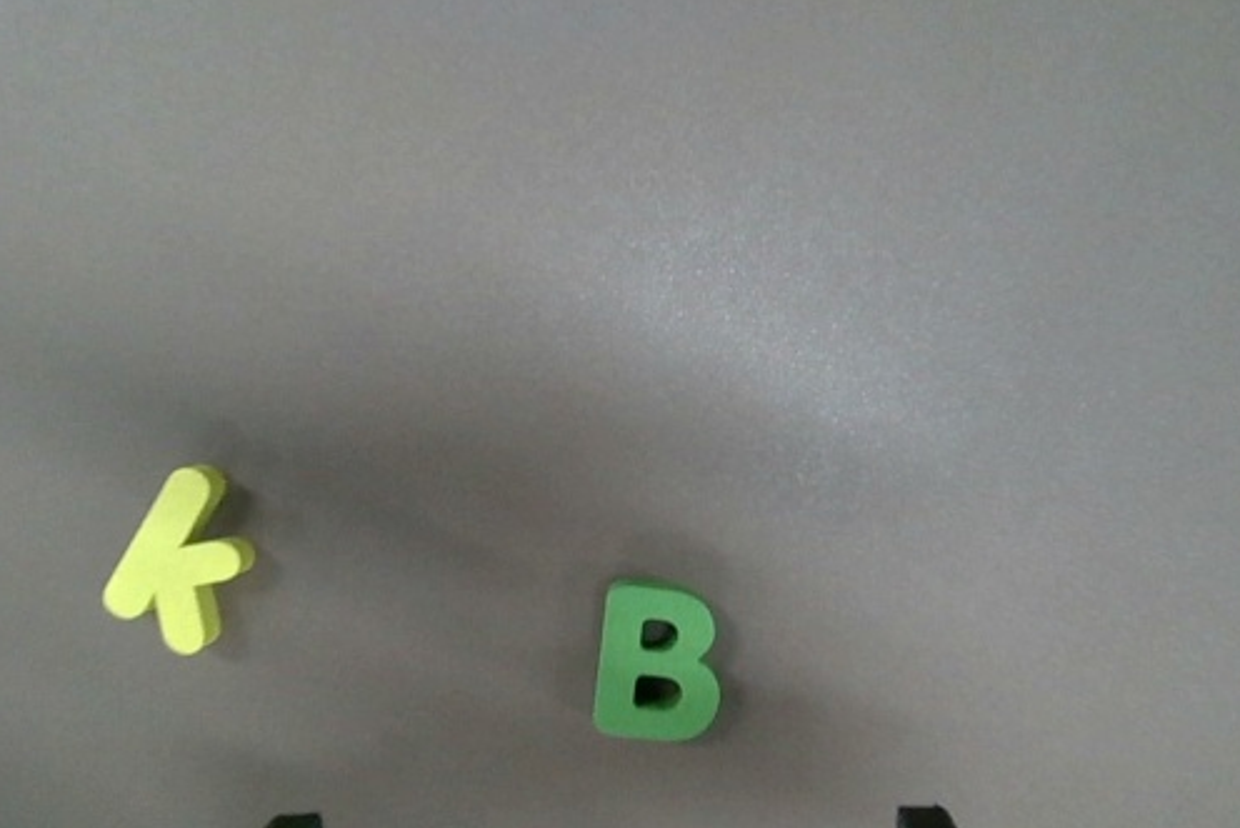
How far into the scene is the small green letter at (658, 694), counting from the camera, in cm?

19.7 centimetres

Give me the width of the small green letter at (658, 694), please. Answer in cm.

2.1 centimetres

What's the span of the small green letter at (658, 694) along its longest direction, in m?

0.031 metres

